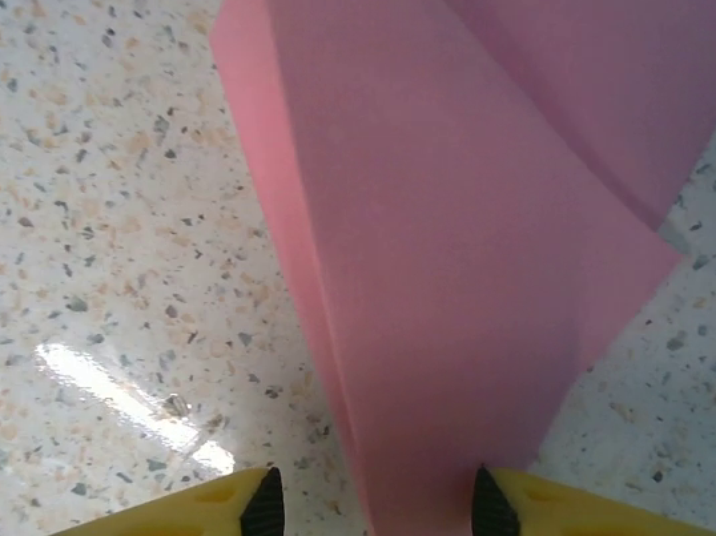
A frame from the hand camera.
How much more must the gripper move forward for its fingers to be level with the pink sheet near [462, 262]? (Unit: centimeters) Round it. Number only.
3
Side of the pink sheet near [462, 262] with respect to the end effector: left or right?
right
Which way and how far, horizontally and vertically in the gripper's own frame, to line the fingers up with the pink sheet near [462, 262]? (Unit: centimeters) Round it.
right by 2, up by 3
